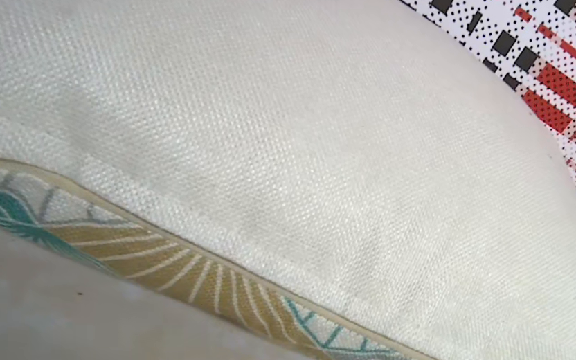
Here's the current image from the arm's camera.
Q1. Can you tell how far point x=504, y=221 is from the camera?
A1. Roughly 8.6 inches

Q2. Can you tell how far the cream pillow near x=232, y=140 is from the camera?
A2. Roughly 8.1 inches

Q3. Can you tell how far point x=322, y=354 is from the camera?
A3. Roughly 9.0 inches

